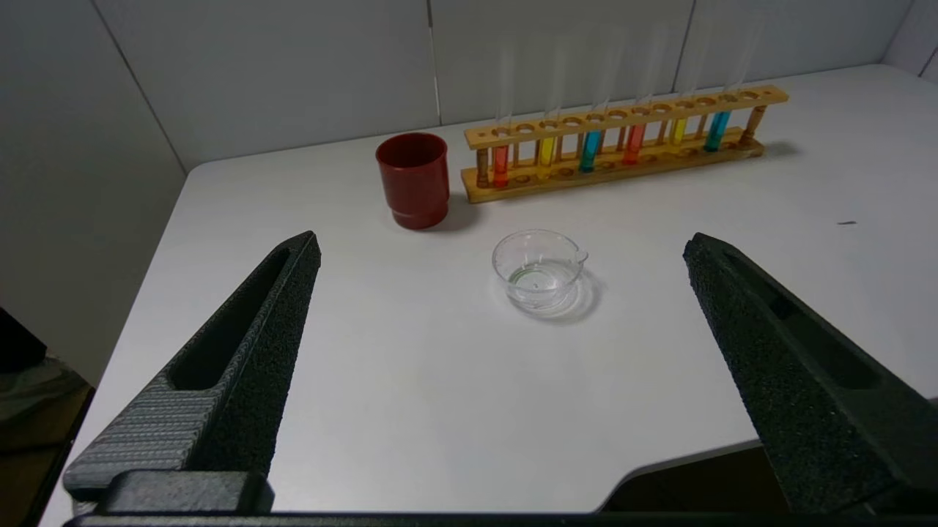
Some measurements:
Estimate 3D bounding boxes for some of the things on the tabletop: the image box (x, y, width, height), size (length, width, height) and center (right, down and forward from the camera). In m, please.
1. clear glass beaker: [492, 229, 96, 82]; [0.088, 0.072, 0.029]; [0.074, 0.005, 0.484] m

